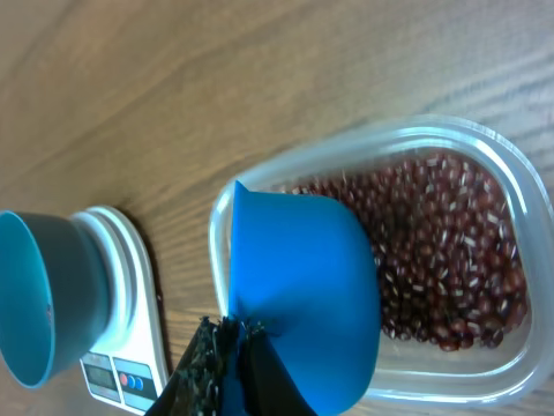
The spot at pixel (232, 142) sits 30.2 cm from the camera.
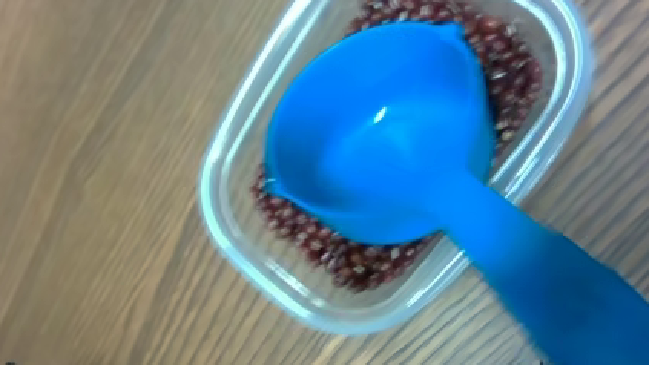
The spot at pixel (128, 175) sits 32.6 cm from the camera.
